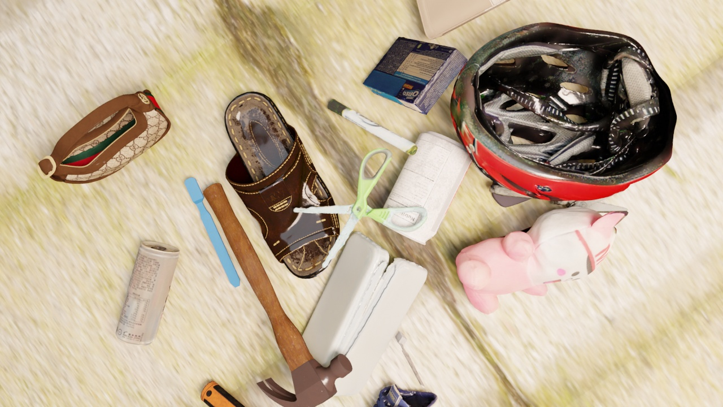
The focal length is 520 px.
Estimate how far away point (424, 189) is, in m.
0.648
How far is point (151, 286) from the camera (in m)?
0.687
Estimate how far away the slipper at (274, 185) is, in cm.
69.4
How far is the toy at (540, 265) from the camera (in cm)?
66.9
